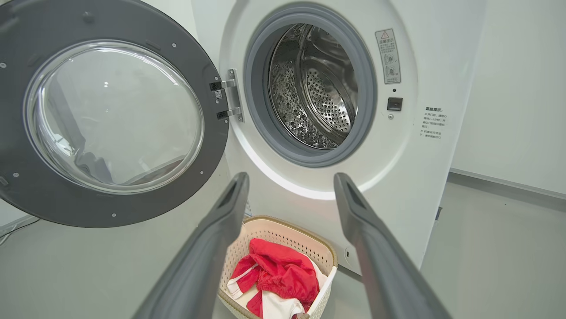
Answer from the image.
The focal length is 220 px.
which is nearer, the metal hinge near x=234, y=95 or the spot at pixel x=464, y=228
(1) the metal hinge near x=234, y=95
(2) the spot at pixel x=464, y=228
1
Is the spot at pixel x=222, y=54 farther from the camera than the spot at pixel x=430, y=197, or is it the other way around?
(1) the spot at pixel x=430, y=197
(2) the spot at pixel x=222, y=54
2
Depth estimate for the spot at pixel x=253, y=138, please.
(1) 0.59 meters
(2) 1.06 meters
1
